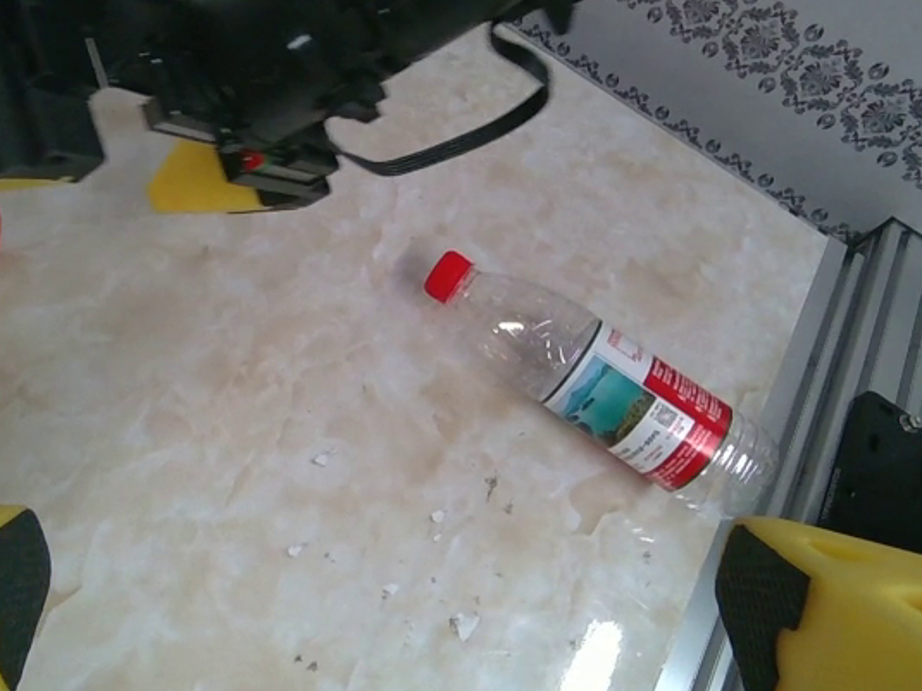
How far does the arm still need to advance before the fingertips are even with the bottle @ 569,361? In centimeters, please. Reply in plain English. The fingertips would come level with the bottle @ 569,361 after a forward move of 26.6 cm.
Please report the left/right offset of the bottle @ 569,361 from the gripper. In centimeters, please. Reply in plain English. The lateral shift required before the jaws line up with the bottle @ 569,361 is 10.8 cm right.
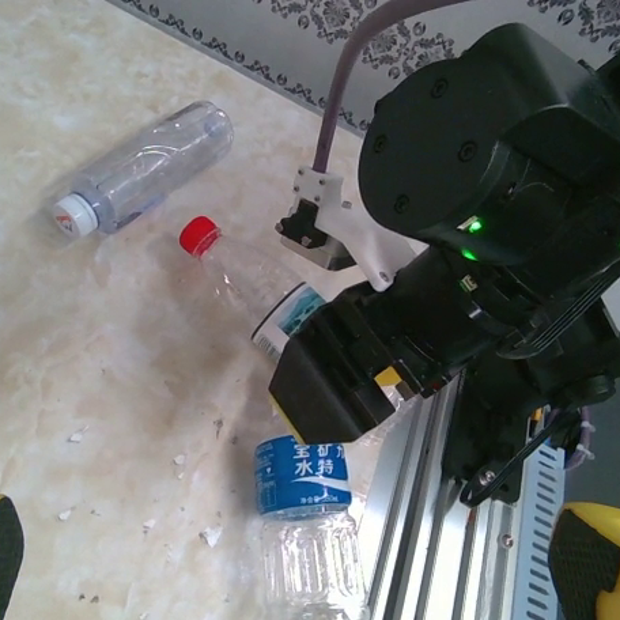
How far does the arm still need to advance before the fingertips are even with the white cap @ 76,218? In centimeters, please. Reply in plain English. The fingertips would come level with the white cap @ 76,218 after a forward move of 32.9 cm.
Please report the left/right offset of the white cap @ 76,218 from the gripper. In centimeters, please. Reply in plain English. The lateral shift required before the jaws line up with the white cap @ 76,218 is 15.7 cm left.
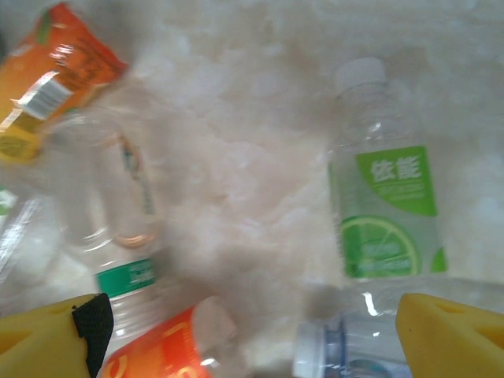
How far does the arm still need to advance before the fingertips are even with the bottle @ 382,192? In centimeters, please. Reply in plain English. The fingertips would come level with the bottle @ 382,192 after a forward move of 8.8 cm.
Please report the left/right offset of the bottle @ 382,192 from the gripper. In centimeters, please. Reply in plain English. The lateral shift required before the jaws line up with the bottle @ 382,192 is 7.3 cm right.
